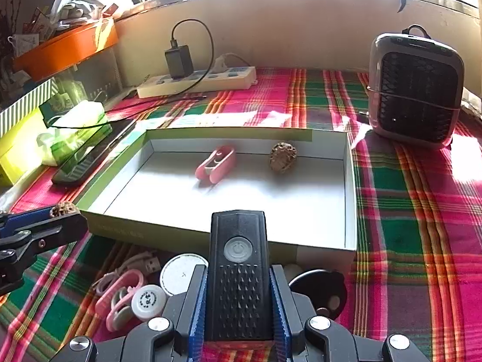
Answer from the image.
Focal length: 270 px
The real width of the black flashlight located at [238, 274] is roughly 2.6 centimeters.
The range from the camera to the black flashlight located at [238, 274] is 10.9 centimeters.
